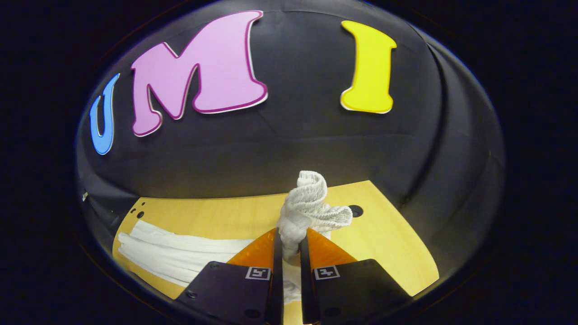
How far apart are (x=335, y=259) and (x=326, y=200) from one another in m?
0.371

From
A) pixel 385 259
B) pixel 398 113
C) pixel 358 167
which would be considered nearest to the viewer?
pixel 385 259

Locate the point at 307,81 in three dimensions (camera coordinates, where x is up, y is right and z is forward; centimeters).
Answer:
(19.5, 3.5, 24.5)

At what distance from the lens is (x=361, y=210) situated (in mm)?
369

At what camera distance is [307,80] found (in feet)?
0.798

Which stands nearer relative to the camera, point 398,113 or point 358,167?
point 398,113

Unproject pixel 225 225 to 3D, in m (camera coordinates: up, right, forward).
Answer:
(-0.198, -0.188, 0.359)

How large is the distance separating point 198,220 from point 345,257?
45.7cm

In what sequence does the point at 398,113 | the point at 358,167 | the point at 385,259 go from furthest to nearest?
the point at 358,167 → the point at 398,113 → the point at 385,259

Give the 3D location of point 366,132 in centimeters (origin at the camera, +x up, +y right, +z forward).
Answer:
(10.7, 21.5, 35.4)

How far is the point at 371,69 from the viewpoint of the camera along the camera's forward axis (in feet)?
0.729

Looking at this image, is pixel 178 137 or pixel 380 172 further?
pixel 380 172

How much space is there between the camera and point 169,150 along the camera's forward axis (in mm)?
298

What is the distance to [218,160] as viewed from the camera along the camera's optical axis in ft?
1.158

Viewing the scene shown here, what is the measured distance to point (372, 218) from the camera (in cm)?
33.5

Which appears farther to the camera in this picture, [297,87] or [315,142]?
[315,142]

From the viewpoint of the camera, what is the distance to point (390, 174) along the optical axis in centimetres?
46.4

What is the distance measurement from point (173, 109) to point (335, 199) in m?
0.529

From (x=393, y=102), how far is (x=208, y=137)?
1.625 ft

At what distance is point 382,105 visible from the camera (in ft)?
0.971

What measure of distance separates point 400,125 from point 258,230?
21.98 inches

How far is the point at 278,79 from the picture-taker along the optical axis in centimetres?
23.5

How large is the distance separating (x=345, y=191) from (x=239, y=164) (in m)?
0.353
